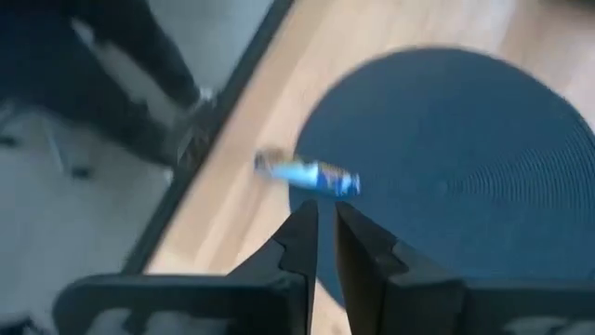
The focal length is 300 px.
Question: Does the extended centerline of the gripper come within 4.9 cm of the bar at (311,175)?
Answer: No

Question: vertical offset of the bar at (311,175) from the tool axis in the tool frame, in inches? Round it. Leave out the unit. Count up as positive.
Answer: -3

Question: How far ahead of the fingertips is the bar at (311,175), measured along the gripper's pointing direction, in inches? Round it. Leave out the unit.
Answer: 9

